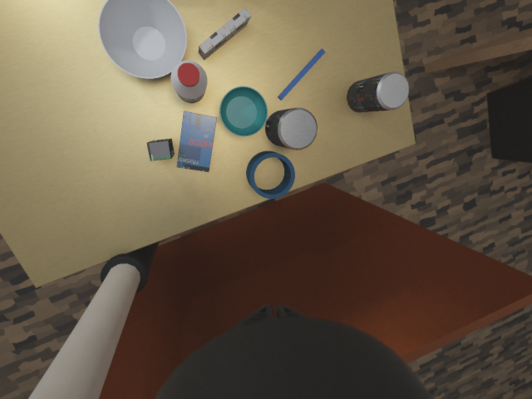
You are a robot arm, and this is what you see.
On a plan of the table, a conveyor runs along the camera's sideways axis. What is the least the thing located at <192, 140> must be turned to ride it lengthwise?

approx. 79 degrees

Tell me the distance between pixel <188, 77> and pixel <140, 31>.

approx. 21 centimetres

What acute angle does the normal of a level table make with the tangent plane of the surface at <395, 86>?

approx. 90 degrees

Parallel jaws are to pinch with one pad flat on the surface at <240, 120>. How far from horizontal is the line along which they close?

approx. 90 degrees

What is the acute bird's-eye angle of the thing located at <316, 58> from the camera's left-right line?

approx. 46 degrees

